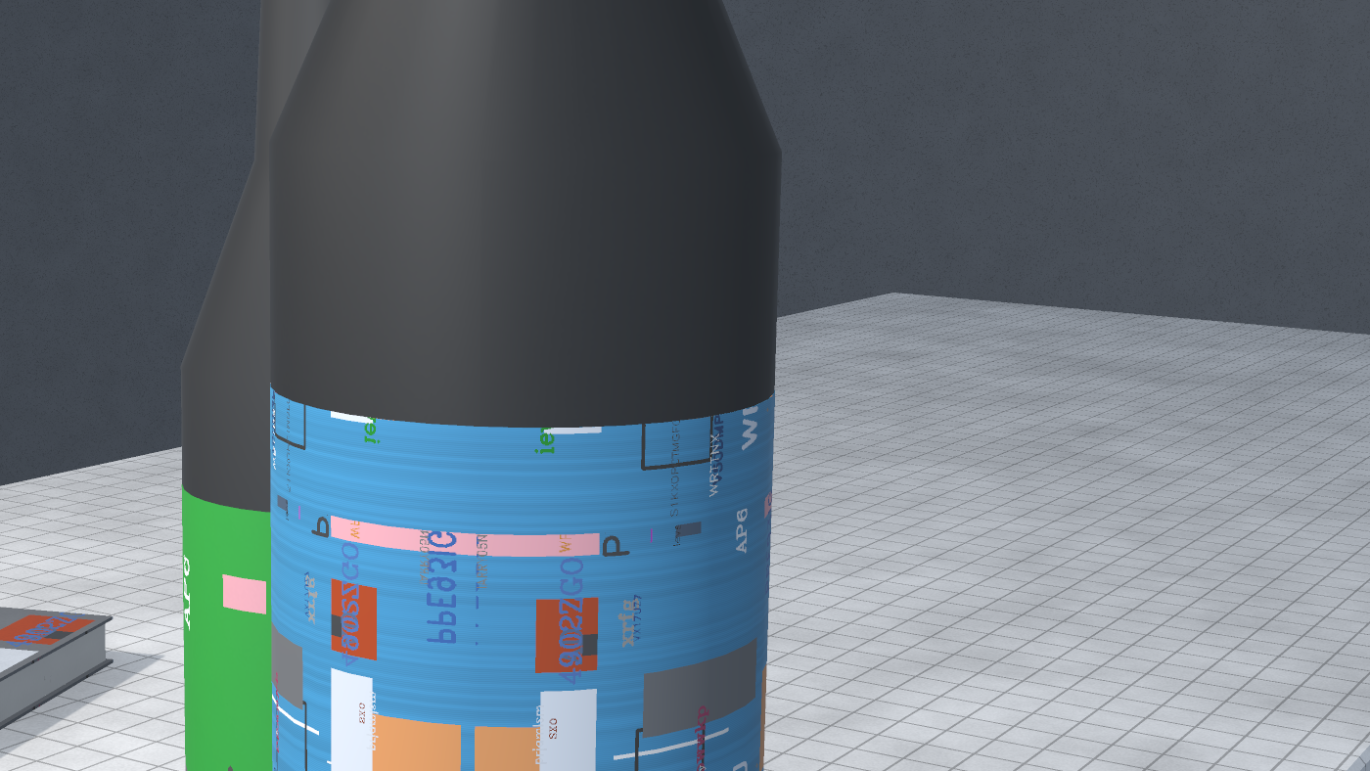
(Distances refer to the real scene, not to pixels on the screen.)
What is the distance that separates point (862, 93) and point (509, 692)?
3448 millimetres

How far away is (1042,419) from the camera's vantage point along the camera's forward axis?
118.9cm

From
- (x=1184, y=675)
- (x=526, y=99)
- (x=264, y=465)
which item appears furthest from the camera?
(x=1184, y=675)

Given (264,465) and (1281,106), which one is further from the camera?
(1281,106)

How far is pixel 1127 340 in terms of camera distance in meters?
1.506

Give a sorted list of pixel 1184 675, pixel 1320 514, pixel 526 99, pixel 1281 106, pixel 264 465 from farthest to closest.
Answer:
pixel 1281 106, pixel 1320 514, pixel 1184 675, pixel 264 465, pixel 526 99

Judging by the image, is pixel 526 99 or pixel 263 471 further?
pixel 263 471

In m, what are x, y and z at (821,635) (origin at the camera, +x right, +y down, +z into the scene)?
(0.046, 0.085, 0.756)

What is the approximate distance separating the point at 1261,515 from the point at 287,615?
2.332 ft

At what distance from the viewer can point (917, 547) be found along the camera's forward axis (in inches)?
34.96

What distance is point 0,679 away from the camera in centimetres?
63.5

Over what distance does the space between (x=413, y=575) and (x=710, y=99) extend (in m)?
0.078

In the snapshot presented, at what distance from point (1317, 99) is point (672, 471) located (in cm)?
331.7

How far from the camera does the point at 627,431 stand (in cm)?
30.4

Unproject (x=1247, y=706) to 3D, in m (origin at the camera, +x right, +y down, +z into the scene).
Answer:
(0.174, 0.099, 0.687)

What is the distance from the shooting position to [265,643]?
1.337ft

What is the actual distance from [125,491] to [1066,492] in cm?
41.5

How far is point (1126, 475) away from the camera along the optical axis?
1044mm

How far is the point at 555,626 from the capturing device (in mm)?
305

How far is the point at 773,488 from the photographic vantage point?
99.4cm

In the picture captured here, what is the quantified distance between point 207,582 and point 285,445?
103 mm

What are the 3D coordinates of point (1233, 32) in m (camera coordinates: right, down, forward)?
(0.858, -0.552, 3.474)

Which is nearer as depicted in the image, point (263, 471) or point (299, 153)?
point (299, 153)
